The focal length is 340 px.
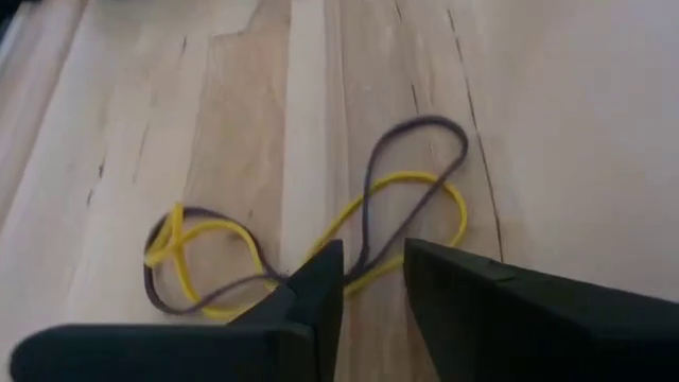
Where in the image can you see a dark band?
(365, 222)

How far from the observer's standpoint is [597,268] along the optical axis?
0.107 metres

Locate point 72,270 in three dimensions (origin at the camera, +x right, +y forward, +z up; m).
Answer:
(-0.110, 0.140, -0.032)

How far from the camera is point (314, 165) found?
13.9cm

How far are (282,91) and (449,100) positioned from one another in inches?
2.90

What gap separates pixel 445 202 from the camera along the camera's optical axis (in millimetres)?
124

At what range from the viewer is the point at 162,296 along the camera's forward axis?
12.9 centimetres

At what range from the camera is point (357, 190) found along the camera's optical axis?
13.2 cm

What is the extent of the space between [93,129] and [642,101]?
0.238 metres

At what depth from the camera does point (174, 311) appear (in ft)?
0.410

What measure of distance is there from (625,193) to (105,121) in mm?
223

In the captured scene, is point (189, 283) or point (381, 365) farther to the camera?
point (189, 283)

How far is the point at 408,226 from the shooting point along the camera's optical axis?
0.123 meters

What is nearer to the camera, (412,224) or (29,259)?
(412,224)

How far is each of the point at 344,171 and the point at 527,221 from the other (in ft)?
0.223

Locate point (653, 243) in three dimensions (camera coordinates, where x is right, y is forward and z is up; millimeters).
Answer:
(99, 108, -16)

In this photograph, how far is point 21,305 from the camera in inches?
5.41

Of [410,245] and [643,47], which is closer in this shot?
[410,245]
